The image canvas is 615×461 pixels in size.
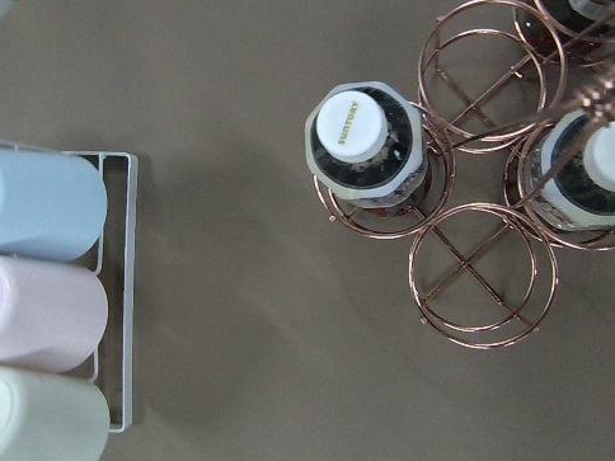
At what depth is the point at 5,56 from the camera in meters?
0.466

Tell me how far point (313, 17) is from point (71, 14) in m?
0.188

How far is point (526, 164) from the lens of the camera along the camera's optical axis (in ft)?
1.152

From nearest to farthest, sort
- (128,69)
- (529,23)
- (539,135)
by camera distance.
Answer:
1. (539,135)
2. (529,23)
3. (128,69)

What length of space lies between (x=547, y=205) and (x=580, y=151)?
0.047m

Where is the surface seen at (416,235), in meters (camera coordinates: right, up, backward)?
(0.081, -0.004, -0.435)

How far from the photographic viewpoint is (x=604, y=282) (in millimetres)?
420

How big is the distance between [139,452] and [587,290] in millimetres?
356

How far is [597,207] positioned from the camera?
29.5 cm

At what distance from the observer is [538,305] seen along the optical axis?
0.426m

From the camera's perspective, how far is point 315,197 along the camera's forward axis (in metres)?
0.445

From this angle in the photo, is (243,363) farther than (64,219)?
Yes

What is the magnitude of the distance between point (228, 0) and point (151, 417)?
323 millimetres

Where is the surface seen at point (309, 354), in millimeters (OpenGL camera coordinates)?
(2, -93, -446)

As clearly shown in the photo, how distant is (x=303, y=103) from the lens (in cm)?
44.5

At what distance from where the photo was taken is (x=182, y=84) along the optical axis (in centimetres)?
45.5

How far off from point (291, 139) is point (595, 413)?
29.9cm

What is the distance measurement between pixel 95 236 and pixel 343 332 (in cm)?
18.6

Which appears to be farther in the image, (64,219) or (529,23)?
(529,23)

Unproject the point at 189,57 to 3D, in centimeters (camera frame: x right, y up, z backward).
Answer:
(-9.0, 13.3, -45.4)

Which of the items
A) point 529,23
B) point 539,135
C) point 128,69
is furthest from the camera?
point 128,69

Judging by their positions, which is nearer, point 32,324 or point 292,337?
point 32,324

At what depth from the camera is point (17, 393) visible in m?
0.326
